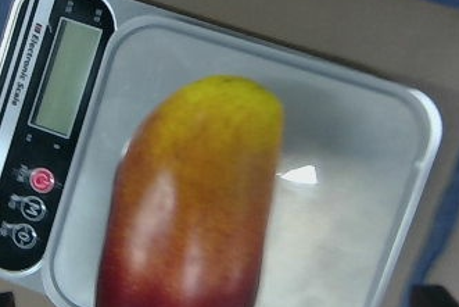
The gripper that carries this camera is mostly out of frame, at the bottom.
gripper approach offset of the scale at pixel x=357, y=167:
14.7cm
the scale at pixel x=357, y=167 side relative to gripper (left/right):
right
